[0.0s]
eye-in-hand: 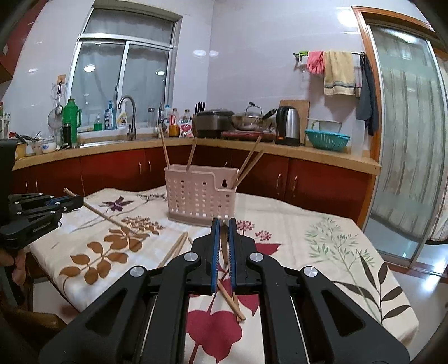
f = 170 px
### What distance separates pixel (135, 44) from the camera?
47.4 inches

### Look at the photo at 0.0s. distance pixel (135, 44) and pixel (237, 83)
46.8 inches

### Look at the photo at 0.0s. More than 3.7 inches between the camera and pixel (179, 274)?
No

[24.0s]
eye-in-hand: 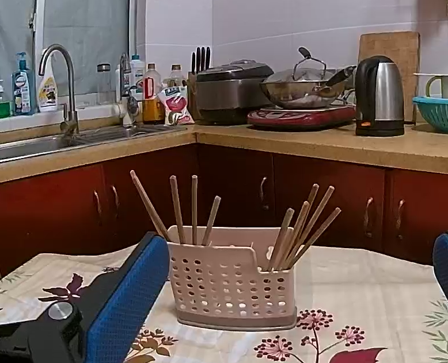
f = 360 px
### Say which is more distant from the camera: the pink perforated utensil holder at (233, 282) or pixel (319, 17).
Pixel (319, 17)

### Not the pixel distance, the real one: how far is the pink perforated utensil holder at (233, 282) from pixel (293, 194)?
22.1 inches

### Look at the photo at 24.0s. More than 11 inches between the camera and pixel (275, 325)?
Yes

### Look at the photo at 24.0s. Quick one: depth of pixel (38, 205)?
36.5 inches

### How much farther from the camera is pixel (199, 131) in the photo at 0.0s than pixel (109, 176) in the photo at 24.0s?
9.9 inches

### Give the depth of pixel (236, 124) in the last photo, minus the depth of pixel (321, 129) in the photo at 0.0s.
16.9 inches

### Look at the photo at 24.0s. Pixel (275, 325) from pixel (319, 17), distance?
52.6 inches

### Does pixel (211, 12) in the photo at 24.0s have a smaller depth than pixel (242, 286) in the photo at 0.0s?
No

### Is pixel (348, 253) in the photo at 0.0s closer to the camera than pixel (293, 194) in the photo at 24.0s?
Yes

